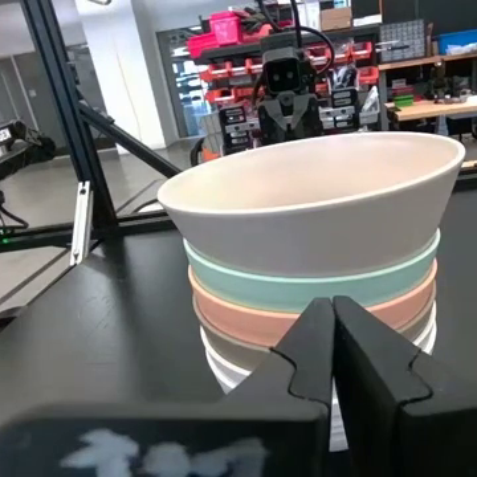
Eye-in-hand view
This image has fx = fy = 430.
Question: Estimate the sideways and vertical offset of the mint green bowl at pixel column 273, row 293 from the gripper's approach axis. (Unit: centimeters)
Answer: Move the gripper 1.8 cm to the left and 4.1 cm down.

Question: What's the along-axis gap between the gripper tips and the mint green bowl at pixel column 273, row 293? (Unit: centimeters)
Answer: Roughly 8.7 cm.

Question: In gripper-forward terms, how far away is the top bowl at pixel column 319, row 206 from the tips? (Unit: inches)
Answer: 3.0 in more.

